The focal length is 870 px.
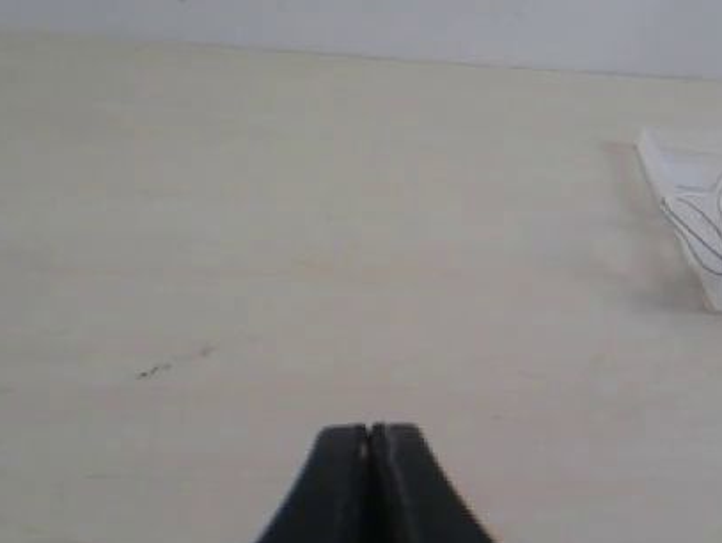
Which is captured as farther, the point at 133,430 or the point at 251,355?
the point at 251,355

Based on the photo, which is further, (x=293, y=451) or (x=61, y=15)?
(x=61, y=15)

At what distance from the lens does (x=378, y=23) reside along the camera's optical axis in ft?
2.21

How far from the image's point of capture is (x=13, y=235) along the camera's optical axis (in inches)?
17.46

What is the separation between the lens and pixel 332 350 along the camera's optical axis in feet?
1.31

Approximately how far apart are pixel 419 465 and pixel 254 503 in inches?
9.37

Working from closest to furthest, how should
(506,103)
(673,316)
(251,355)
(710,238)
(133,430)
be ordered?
(133,430)
(251,355)
(673,316)
(710,238)
(506,103)

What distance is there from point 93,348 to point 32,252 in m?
0.08

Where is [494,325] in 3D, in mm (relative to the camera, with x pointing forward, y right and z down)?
(429, 65, 27)

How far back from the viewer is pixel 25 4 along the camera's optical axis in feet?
2.09

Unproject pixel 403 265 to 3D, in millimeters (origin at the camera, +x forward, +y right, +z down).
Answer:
(461, 23, -3)

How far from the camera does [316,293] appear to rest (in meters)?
0.43

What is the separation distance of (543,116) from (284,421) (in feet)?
1.19

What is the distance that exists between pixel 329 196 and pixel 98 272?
0.14m

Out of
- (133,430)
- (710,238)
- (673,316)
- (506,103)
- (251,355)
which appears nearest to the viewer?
(133,430)

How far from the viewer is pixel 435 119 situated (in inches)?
24.01

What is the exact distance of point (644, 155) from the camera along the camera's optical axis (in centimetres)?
60.0

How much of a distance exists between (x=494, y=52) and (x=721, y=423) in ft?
1.29

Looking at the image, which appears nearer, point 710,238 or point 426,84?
point 710,238

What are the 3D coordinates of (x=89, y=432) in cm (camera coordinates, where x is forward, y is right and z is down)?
(34.6, -10.7, 6.3)

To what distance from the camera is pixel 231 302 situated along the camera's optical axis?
0.42m

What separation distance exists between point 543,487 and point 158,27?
466mm

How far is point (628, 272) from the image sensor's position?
0.48 m
